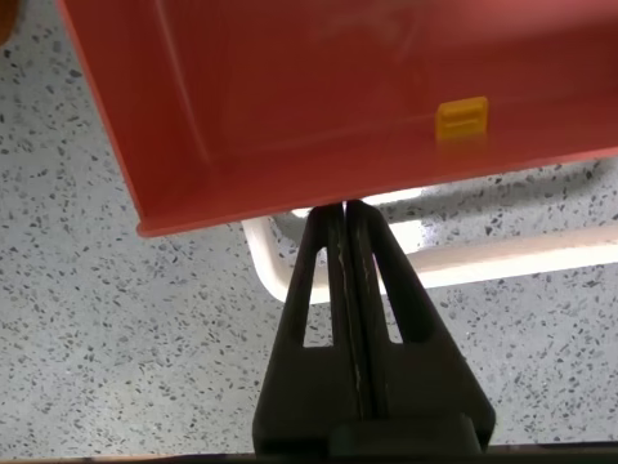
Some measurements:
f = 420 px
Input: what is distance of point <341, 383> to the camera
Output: ~6.9 centimetres.
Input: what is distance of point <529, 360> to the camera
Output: ~21.3 centimetres.
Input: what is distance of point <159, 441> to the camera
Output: ~24.3 centimetres.
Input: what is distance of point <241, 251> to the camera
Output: ~19.0 centimetres.
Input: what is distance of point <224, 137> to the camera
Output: ~16.7 centimetres.
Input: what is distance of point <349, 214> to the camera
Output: ~10.8 centimetres.
